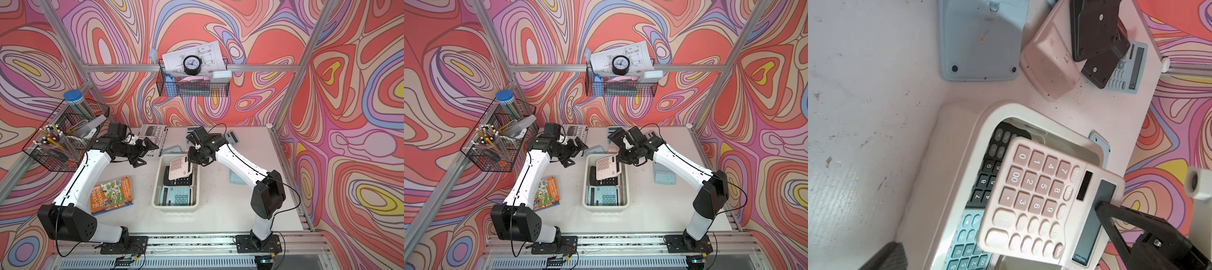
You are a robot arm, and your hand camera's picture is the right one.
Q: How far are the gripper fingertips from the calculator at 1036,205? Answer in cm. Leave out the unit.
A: 14
